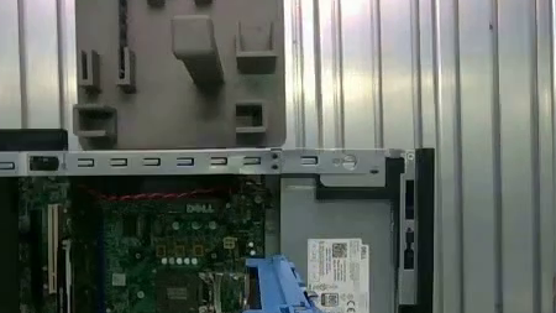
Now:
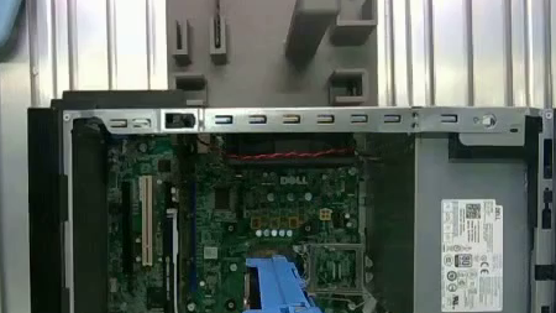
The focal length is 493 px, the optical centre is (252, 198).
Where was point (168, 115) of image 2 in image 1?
[32, 158]
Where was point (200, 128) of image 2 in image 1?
[63, 170]
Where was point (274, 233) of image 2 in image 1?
[179, 261]
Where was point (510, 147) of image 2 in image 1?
[371, 188]
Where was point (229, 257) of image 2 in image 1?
[136, 284]
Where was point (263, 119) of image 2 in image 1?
[124, 162]
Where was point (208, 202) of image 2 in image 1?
[116, 229]
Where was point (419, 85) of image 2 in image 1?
[328, 113]
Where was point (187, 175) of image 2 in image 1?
[86, 205]
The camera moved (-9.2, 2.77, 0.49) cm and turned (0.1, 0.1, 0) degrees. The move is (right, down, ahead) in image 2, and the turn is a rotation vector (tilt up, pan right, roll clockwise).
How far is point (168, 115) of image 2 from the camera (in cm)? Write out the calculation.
Match in image 1: (32, 158)
Lens distortion: small
Corrected for the turn = (32, 158) rotated by (-0.1, -0.1, 0) degrees = (31, 159)
Disparity in x = 31 − 168 = -137 px
Pixels from centre = 31 − 252 = -221 px
Depth = (focal length × move right − pixels from centre × move ahead) / disparity = (493 × (-9.2) − (-221) × 0.49) / (-137) = (-4535.6 − (-108.29)) / (-137) = -4427.31 / (-137) = 32.3 cm
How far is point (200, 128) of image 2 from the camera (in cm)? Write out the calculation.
Match in image 1: (63, 170)
Lens distortion: small
Corrected for the turn = (63, 170) rotated by (-0.1, -0.1, 0) degrees = (62, 171)
Disparity in x = 62 − 200 = -138 px
Pixels from centre = 62 − 252 = -190 px
Depth = (focal length × move right − pixels from centre × move ahead) / disparity = (493 × (-9.2) − (-190) × 0.49) / (-138) = (-4535.6 − (-93.1)) / (-138) = -4442.5 / (-138) = 32.2 cm
